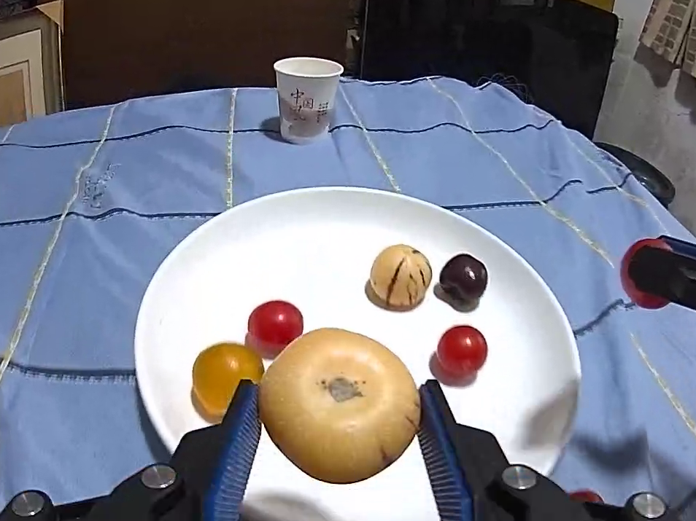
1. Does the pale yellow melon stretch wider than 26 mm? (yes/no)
Yes
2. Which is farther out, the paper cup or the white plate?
The paper cup
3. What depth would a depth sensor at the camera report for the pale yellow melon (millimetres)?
About 106 mm
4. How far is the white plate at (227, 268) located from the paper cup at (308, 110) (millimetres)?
About 232 mm
